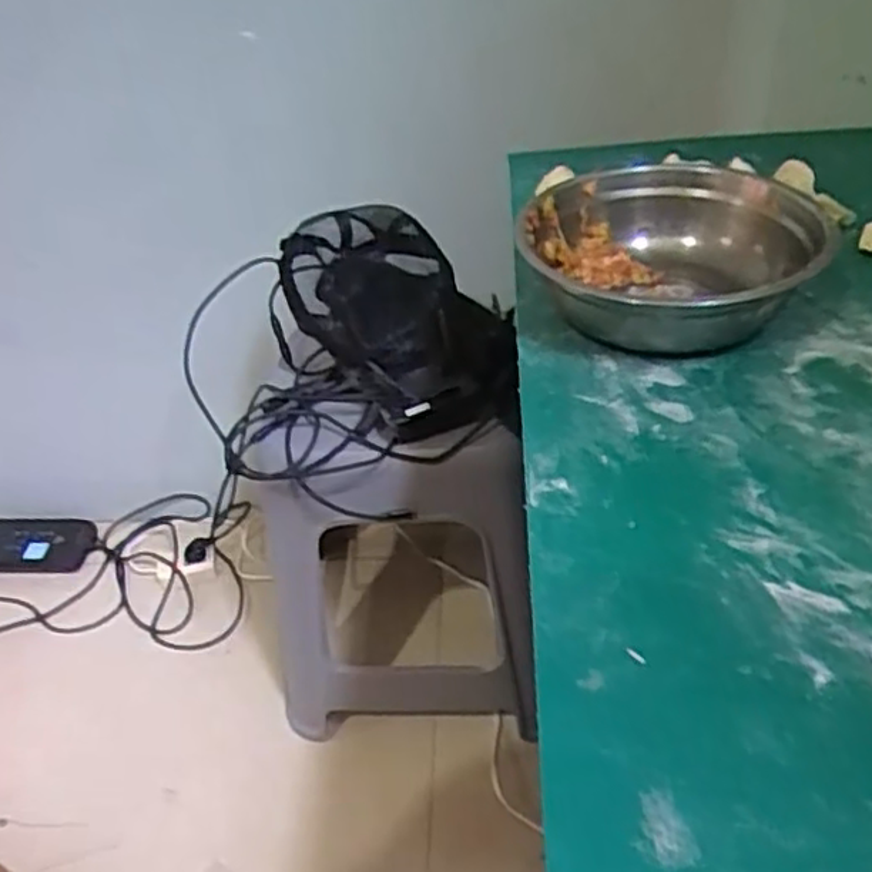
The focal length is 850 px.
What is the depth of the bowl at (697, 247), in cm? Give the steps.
Opposite edges: (516, 241), (839, 241)
True size ≈ 22.3 cm
Apparent size = 839 - 516 = 323 px
Depth = focal length · true size / apparent size = 850 · 22.3 / 323 = 58.7 cm
